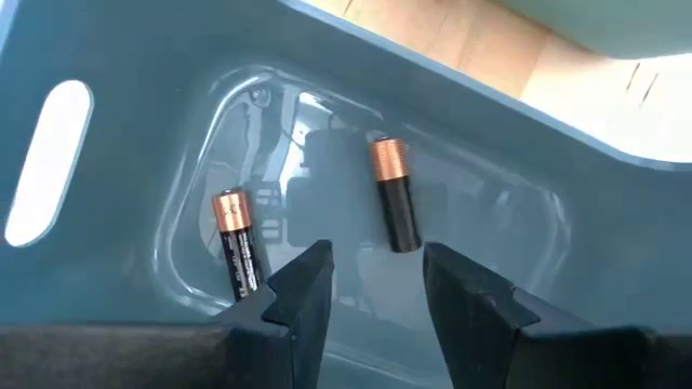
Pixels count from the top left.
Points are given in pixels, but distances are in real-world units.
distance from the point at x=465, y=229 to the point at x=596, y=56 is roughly 10 centimetres
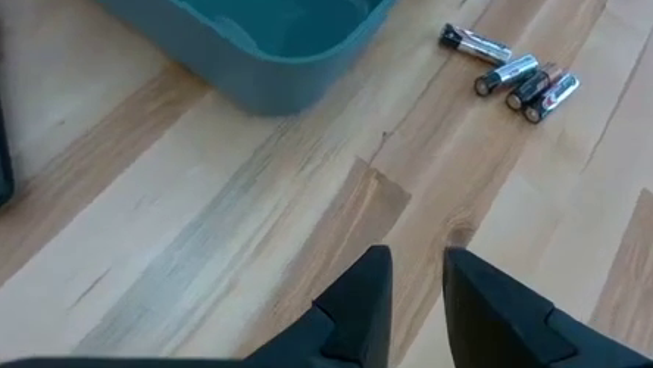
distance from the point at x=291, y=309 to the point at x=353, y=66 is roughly 16 centimetres
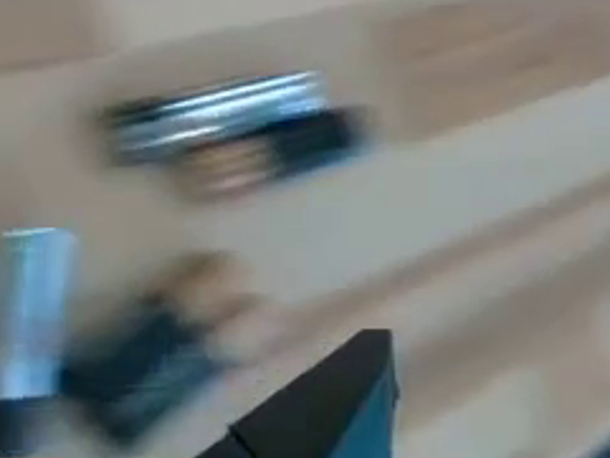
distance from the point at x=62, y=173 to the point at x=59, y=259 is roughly 2 centimetres
